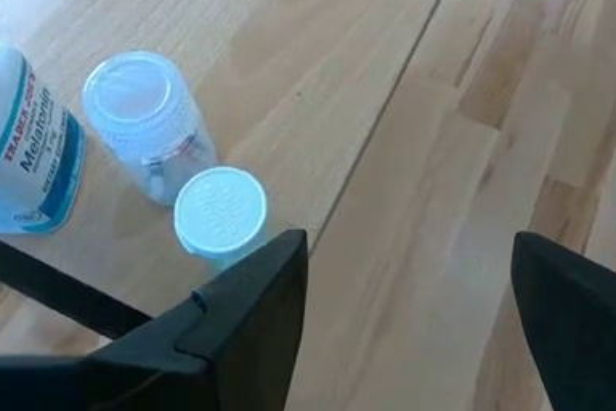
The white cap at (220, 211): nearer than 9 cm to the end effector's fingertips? Yes.
